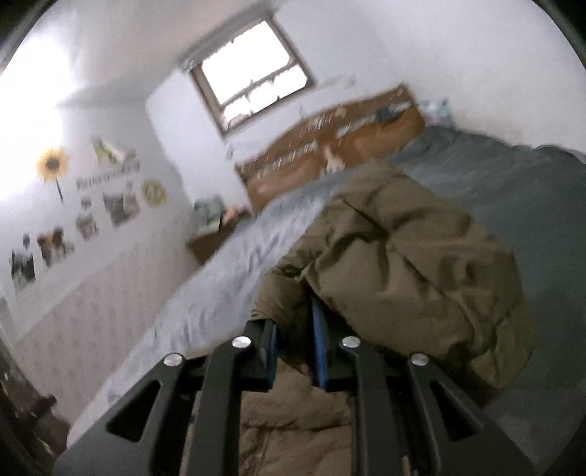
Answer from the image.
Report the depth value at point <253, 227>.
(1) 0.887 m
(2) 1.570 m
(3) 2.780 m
(2) 1.570 m
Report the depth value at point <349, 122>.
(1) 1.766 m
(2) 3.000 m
(1) 1.766 m
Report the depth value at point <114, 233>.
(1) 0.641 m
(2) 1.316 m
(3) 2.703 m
(2) 1.316 m
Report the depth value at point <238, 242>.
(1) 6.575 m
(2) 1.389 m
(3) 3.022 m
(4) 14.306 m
(2) 1.389 m
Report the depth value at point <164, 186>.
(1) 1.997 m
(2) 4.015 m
(1) 1.997 m
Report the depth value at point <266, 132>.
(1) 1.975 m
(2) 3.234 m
(1) 1.975 m
